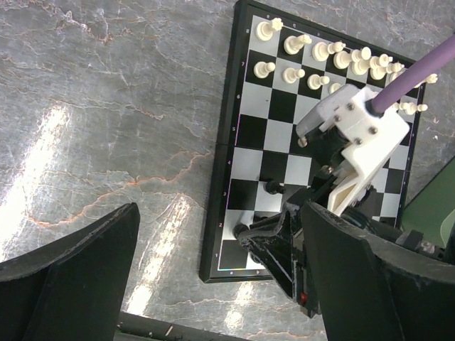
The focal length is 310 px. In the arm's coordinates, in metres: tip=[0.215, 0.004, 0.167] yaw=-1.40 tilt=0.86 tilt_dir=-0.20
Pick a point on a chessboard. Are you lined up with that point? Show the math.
Chessboard: pixel (259, 154)
Where the gripper would land, going straight down: (156, 176)
Gap right in the image ≈ 0.103 m
Gap up in the image ≈ 0.020 m
Image right, in the arm's axes = (cos(yaw), sin(yaw)) = (cos(-1.40), sin(-1.40)) = (0.170, -0.985)
Image up, in the arm's axes = (-sin(yaw), cos(yaw)) = (0.985, 0.170)
Move = gap right × image right + gap up × image up = 0.103 × (0.170, -0.985) + 0.020 × (0.985, 0.170) = (0.037, -0.098) m
Target = tip + move = (0.215, 0.004) + (0.037, -0.098) = (0.252, -0.094) m
Length of the move = √(0.037² + (-0.098)²) = 0.105 m
Lined up (within 0.02 m)? 0.105 ≥ 0.02, so no
